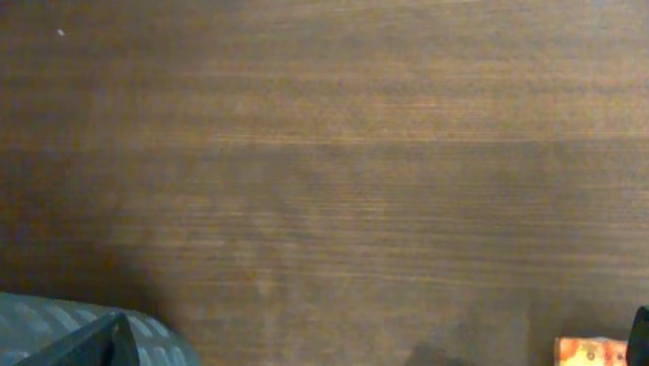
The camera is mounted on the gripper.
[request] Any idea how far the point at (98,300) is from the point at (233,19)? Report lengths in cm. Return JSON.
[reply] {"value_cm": 24.6}
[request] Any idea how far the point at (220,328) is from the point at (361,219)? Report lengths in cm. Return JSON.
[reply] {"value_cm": 12.6}
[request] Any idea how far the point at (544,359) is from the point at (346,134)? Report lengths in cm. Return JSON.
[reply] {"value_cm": 21.0}
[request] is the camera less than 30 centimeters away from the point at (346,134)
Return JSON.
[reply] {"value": false}
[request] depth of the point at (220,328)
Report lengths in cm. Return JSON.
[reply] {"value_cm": 37.4}
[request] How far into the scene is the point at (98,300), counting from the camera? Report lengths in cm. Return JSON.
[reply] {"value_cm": 40.1}
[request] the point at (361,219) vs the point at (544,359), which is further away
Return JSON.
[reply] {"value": "point at (361,219)"}
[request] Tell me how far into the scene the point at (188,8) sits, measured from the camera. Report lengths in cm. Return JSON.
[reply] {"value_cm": 44.8}
